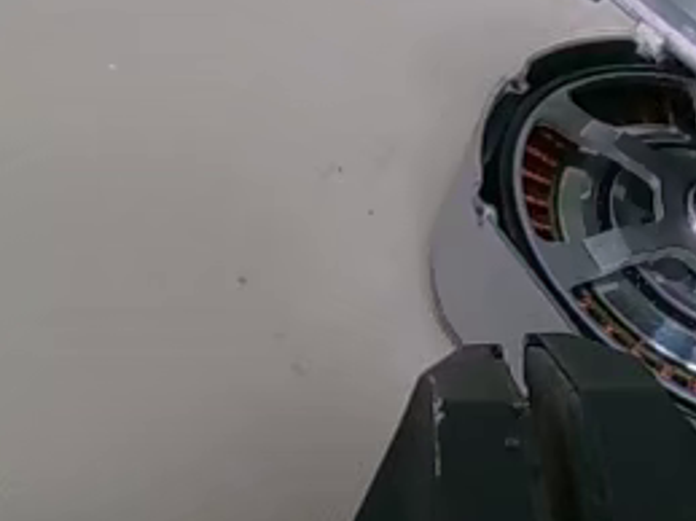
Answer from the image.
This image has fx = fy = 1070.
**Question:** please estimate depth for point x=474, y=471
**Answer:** 0.073 m

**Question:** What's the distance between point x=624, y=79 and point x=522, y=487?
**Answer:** 0.115 m

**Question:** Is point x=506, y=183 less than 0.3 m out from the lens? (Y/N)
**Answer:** Y

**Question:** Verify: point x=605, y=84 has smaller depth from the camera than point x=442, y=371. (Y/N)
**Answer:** N

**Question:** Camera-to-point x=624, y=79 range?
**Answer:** 0.173 m

